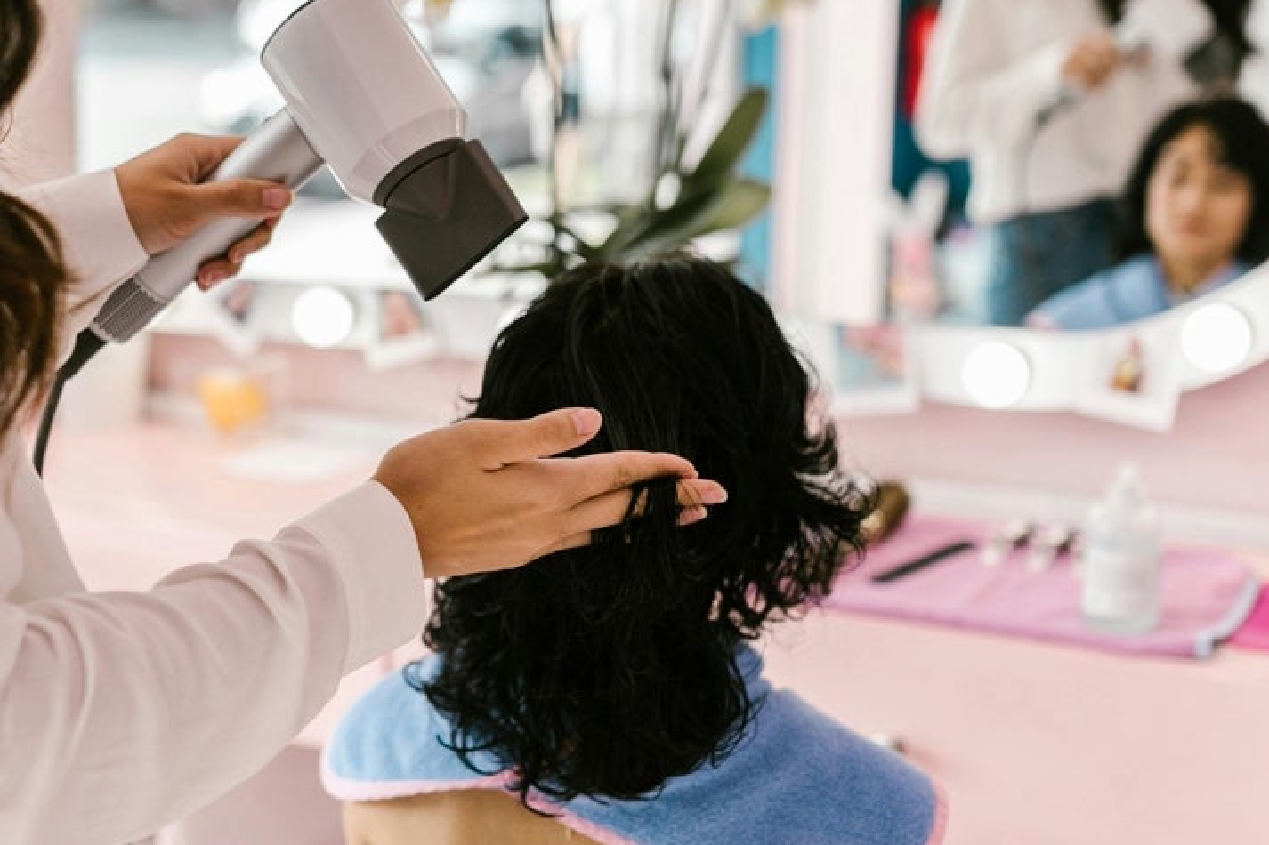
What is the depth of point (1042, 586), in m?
1.65
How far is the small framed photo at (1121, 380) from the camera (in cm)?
181.7
